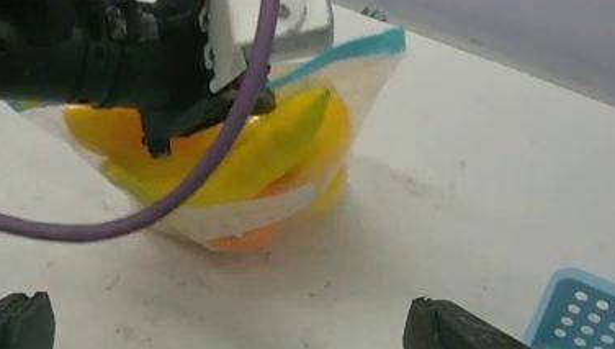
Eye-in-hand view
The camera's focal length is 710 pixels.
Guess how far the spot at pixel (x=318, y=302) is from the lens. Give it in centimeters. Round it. approx. 59 cm
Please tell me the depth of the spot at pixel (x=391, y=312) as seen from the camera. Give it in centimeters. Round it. approx. 59 cm
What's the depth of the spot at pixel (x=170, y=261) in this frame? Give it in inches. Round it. approx. 24 in
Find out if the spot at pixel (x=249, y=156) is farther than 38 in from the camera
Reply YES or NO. NO
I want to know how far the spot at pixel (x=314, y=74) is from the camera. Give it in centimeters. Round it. approx. 49 cm
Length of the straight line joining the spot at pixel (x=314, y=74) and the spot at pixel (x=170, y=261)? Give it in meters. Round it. approx. 0.22 m
